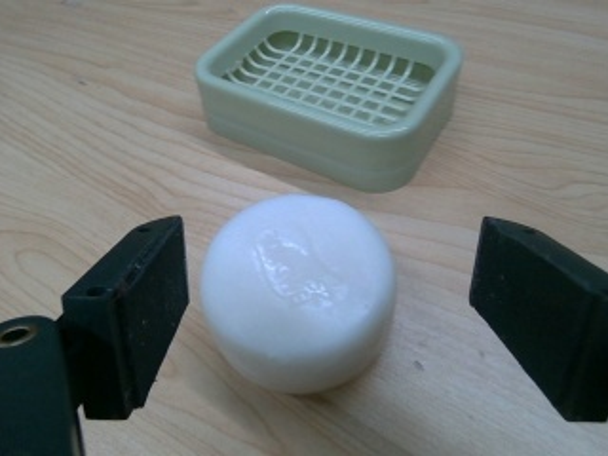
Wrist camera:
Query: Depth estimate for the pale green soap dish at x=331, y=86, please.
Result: 8.5 in
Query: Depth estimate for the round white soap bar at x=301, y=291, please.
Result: 4.9 in
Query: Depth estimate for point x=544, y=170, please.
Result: 7.6 in
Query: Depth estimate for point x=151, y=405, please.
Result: 5.7 in
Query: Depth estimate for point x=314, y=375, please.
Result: 4.8 in
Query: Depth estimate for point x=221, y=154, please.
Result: 8.5 in
